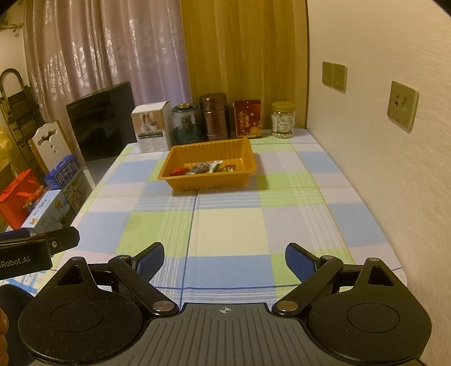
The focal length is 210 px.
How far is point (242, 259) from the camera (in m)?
0.414
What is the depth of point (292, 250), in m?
0.120
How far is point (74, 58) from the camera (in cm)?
123.6
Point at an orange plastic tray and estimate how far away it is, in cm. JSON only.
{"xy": [248, 158], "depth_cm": 63.4}
